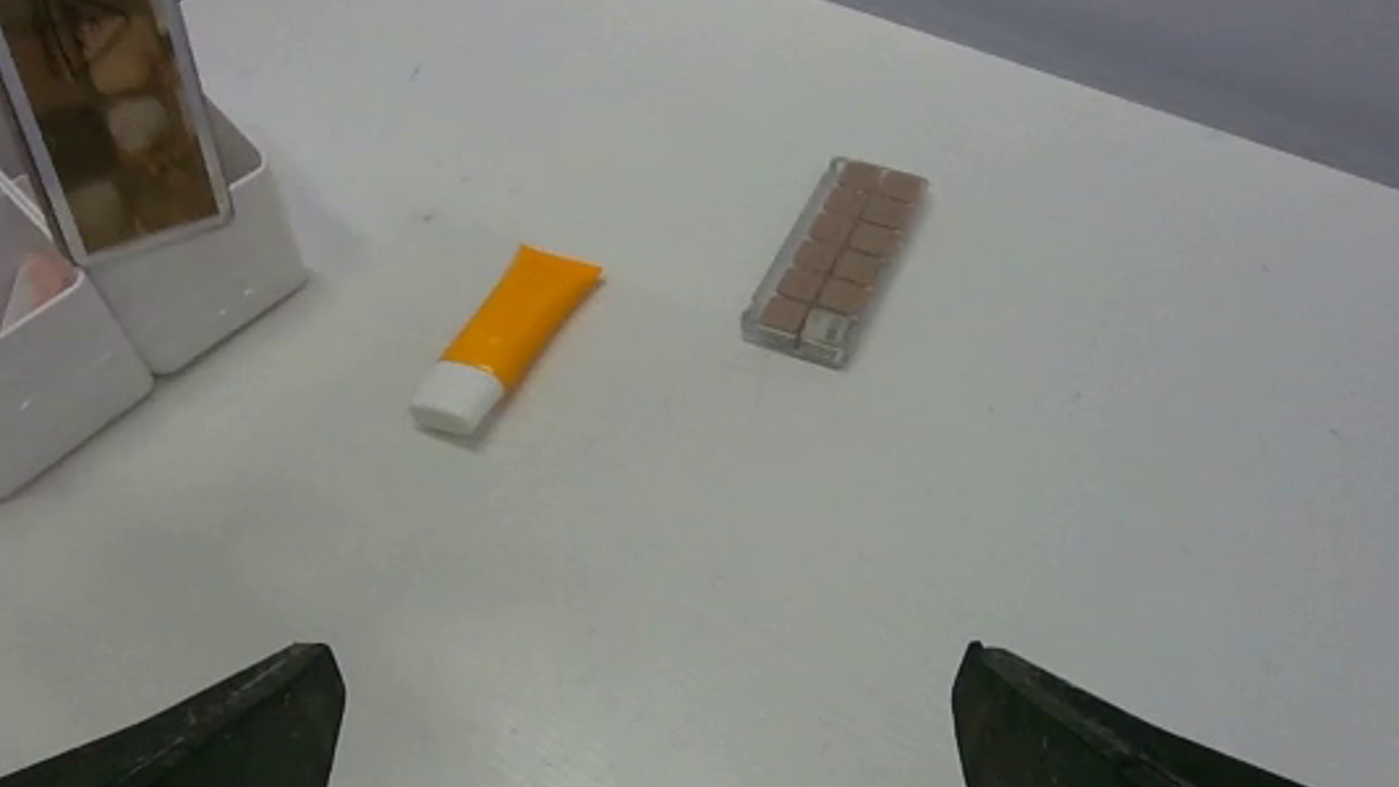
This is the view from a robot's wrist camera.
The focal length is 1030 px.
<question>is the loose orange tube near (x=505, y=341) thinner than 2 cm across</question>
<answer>no</answer>
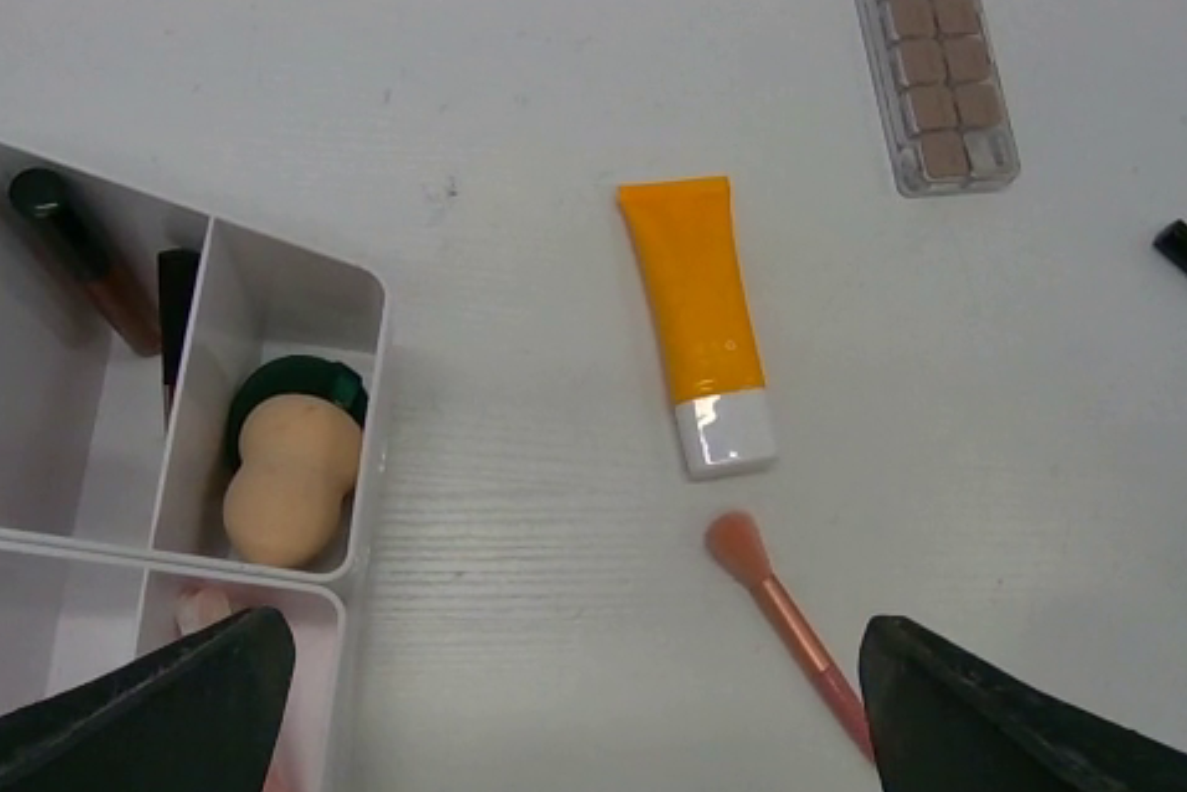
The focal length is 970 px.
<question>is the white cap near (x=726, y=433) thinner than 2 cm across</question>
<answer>no</answer>
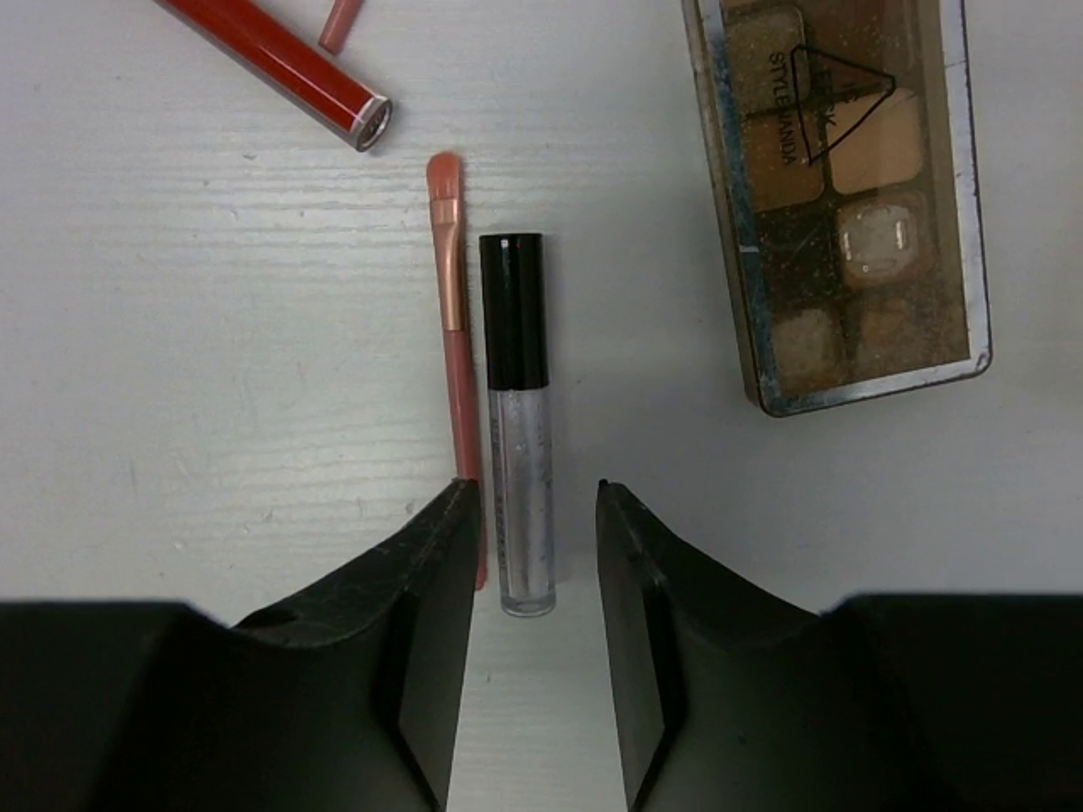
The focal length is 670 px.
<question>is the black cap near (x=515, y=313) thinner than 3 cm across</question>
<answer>yes</answer>
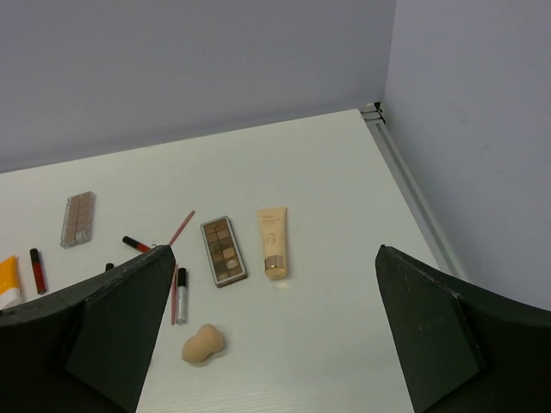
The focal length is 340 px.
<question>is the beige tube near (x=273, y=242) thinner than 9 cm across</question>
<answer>yes</answer>
